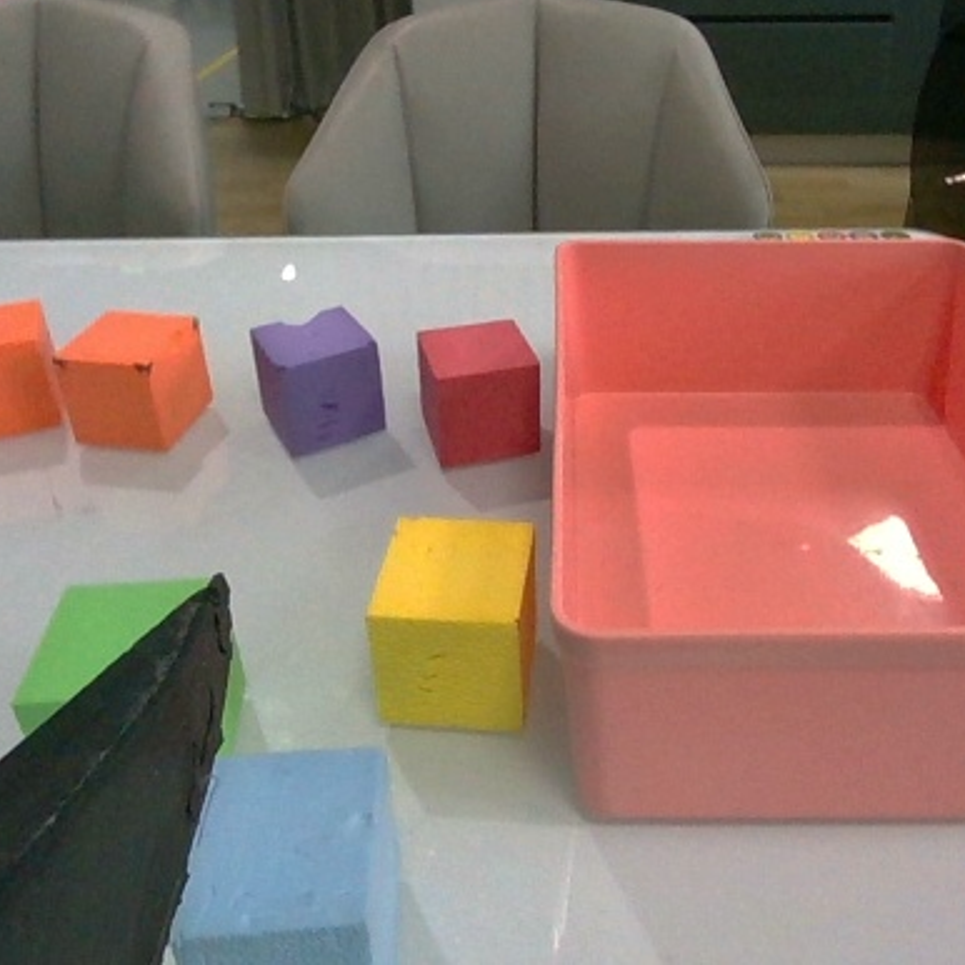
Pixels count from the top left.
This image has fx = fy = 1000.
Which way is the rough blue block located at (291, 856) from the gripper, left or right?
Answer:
left
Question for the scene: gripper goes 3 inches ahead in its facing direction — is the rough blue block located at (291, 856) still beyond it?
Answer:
yep
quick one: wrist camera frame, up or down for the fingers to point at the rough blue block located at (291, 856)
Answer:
down
